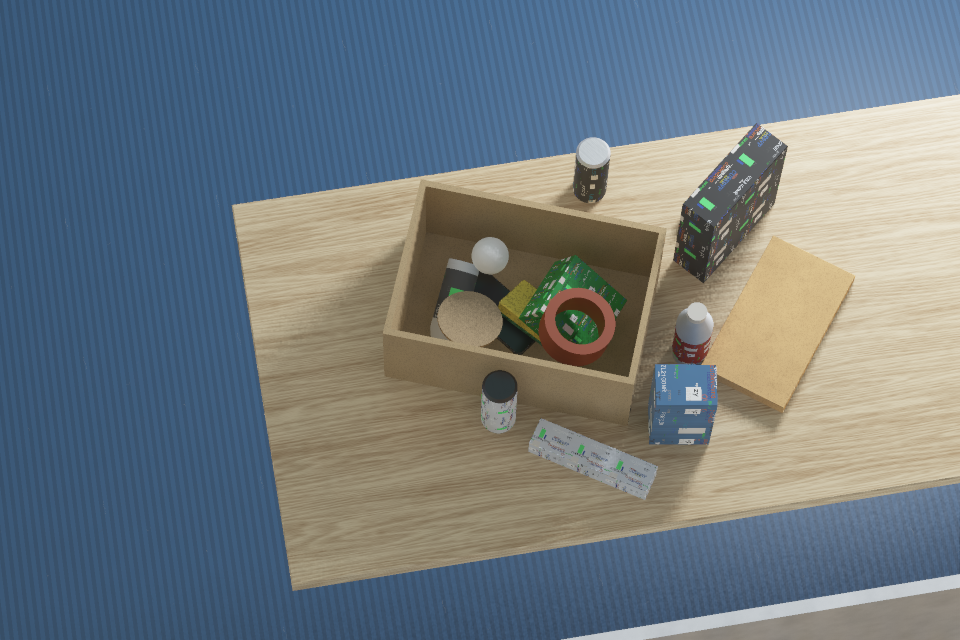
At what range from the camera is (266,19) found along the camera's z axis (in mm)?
5858

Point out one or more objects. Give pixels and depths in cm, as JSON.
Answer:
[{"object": "bottle", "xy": [692, 335], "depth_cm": 467.8}, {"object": "can", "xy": [499, 401], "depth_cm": 461.7}]

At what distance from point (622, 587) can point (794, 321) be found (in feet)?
2.693

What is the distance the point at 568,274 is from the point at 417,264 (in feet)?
0.867

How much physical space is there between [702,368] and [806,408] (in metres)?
0.237

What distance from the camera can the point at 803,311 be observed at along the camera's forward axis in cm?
480.0

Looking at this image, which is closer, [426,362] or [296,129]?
[426,362]

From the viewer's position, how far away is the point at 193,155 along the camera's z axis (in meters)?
5.744

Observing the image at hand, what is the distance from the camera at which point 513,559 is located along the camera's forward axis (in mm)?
5445

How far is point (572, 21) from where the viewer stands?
5.864m

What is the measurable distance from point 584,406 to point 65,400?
123.1 cm

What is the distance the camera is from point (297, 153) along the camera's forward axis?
5.749 metres

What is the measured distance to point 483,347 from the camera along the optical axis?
479.0 cm

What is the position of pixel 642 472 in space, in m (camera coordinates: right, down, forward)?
(0.244, 0.229, 4.676)

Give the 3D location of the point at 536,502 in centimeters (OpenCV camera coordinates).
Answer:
(8.5, 27.5, 469.5)

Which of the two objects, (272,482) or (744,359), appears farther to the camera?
(272,482)

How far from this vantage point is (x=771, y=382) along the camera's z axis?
4753 millimetres

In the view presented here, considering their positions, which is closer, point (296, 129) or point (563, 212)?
point (563, 212)
